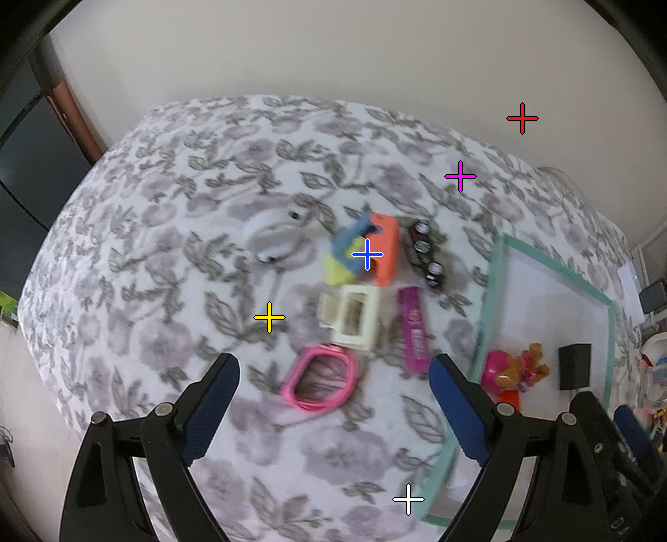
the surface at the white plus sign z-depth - 164 mm
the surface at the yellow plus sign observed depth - 235 mm
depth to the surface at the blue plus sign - 237 mm
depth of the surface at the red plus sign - 279 mm
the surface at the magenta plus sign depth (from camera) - 302 mm
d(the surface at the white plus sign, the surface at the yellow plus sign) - 218 mm
